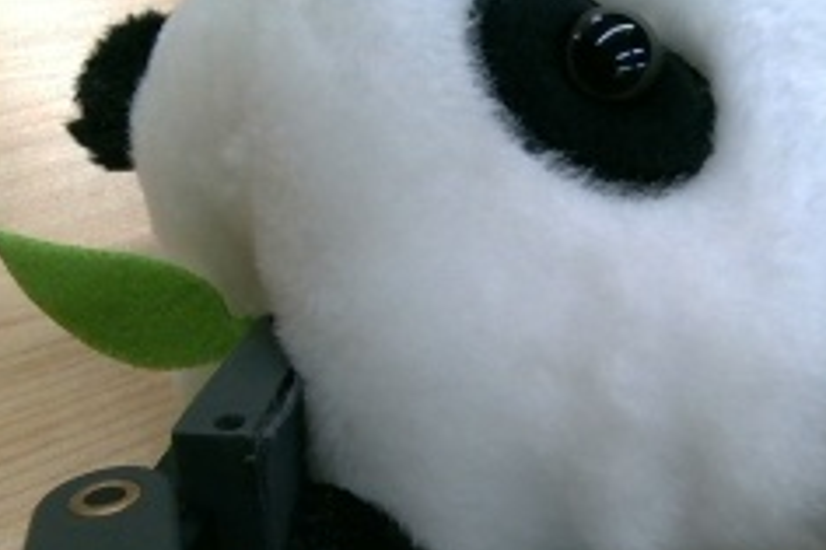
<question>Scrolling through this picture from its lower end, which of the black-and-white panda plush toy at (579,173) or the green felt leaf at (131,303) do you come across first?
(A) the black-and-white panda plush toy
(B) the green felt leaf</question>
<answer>(B) the green felt leaf</answer>
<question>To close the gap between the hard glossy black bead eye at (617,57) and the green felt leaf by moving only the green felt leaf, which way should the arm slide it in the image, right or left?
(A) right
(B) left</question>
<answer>(A) right</answer>
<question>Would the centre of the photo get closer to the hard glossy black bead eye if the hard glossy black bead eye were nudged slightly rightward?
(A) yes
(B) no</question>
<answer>(B) no</answer>
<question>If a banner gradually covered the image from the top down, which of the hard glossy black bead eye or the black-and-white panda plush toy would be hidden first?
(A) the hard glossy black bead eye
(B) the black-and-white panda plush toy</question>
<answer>(A) the hard glossy black bead eye</answer>
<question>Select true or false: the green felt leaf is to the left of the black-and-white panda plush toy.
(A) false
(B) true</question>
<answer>(B) true</answer>
